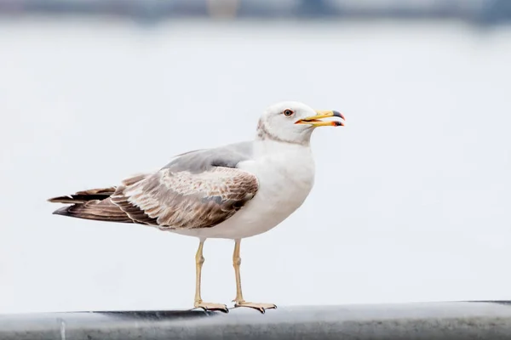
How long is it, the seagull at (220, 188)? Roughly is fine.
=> approximately 0.5 meters
